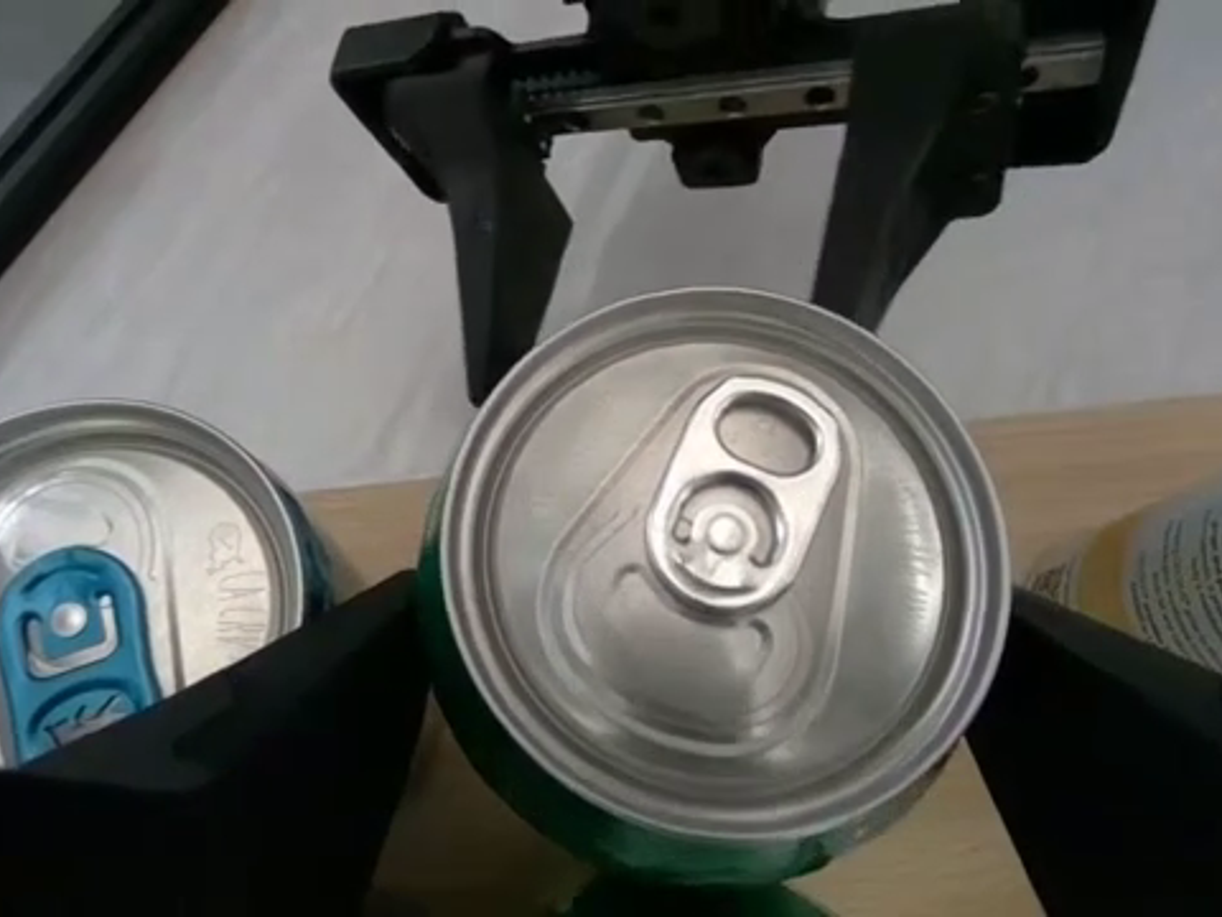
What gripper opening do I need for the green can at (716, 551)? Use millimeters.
approx. 55mm
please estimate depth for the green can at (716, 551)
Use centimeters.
approx. 8.1cm
